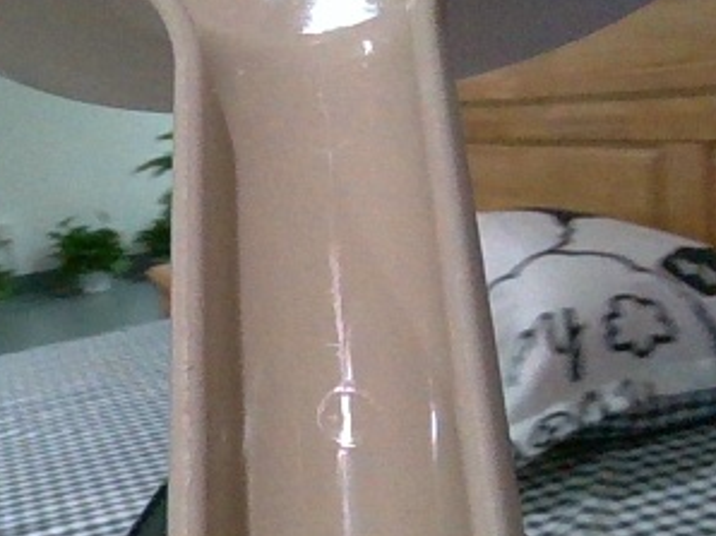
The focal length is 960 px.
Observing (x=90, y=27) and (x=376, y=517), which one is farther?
(x=90, y=27)

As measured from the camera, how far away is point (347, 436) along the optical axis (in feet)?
0.286

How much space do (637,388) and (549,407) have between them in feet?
0.277

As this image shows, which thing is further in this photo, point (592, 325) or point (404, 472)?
point (592, 325)

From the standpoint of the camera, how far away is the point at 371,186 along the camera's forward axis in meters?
0.101

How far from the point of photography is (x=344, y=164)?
103 mm

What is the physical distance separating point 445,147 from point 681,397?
805 millimetres

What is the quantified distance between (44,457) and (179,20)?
1011 mm

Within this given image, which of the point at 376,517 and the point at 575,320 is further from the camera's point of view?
the point at 575,320

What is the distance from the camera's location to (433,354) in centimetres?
8.9

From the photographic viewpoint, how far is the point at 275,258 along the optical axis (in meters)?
0.099

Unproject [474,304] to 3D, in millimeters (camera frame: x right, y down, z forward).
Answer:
(10, 3, 83)

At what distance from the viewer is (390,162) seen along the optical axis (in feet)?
0.334

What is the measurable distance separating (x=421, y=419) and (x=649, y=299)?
32.23 inches

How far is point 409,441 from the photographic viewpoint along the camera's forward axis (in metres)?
0.086

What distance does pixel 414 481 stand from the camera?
0.084 metres

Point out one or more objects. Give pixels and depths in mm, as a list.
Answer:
- dustpan [308,195]: 102 mm

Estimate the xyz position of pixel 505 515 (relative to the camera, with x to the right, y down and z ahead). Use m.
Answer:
(0.011, 0.019, 0.074)
